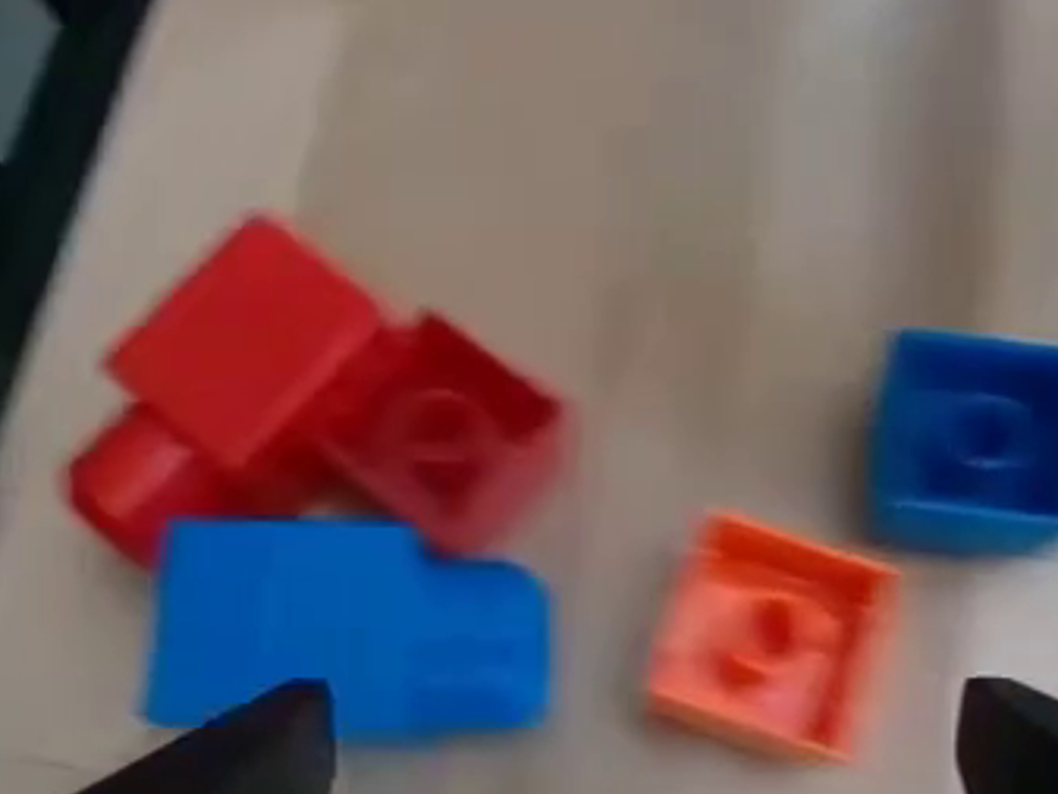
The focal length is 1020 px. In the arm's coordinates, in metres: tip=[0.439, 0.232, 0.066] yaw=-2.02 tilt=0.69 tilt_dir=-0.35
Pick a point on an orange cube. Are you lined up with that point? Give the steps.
Orange cube: pixel (770, 638)
Where the gripper would land if lowered straight down: (650, 778)
Error right in the picture ≈ 0.019 m
Error up in the picture ≈ 0.020 m
Picture right, in the arm's axes = (cos(yaw), sin(yaw)) = (cos(-2.02), sin(-2.02)) = (-0.434, -0.901)
Picture up, in the arm's axes = (-sin(yaw), cos(yaw)) = (0.901, -0.434)
Move = error right × picture right + error up × picture up = 0.019 × (-0.434, -0.901) + 0.020 × (0.901, -0.434) = (0.010, -0.026) m
Goal = tip + move = (0.439, 0.232) + (0.010, -0.026) = (0.449, 0.206) m
Distance to move = √(0.010² + (-0.026)²) = 0.028 m
Lined up (within 0.02 m)? 0.028 ≥ 0.02, so no
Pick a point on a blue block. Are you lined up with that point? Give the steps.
Blue block: pixel (346, 638)
Where the gripper would land if lowered straight down: (650, 778)
Error right in the picture ≈ -0.044 m
Error up in the picture ≈ 0.018 m
Picture right, in the arm's axes = (cos(yaw), sin(yaw)) = (cos(-2.02), sin(-2.02)) = (-0.434, -0.901)
Picture up, in the arm's axes = (-sin(yaw), cos(yaw)) = (0.901, -0.434)
Move = error right × picture right + error up × picture up = -0.044 × (-0.434, -0.901) + 0.018 × (0.901, -0.434) = (0.035, 0.032) m
Goal = tip + move = (0.439, 0.232) + (0.035, 0.032) = (0.474, 0.264) m
Distance to move = √(0.035² + 0.032²) = 0.047 m
Lined up (within 0.02 m)? 0.047 ≥ 0.02, so no
